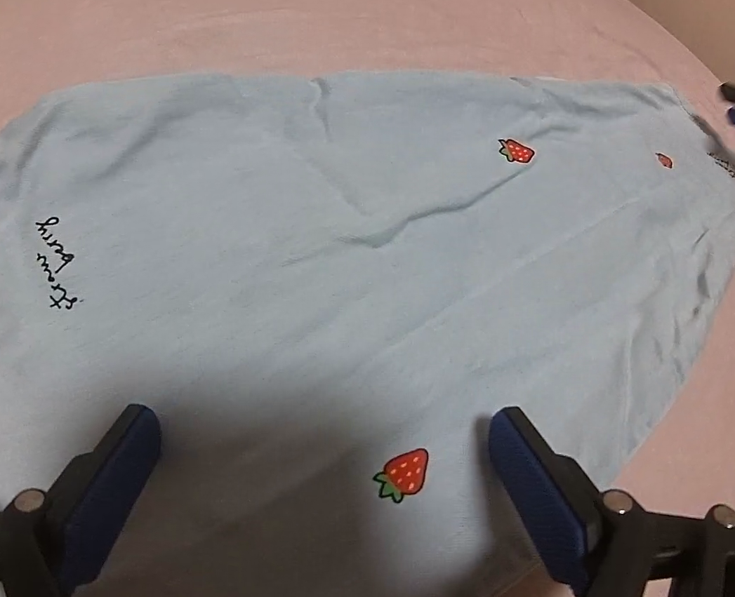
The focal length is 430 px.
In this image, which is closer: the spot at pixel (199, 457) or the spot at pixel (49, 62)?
the spot at pixel (199, 457)
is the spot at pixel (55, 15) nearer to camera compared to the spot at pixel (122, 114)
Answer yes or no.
no
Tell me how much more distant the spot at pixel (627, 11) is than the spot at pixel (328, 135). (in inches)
11.4 inches
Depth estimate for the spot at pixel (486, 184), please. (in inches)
6.8 inches
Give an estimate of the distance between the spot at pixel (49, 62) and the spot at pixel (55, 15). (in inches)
3.0 inches
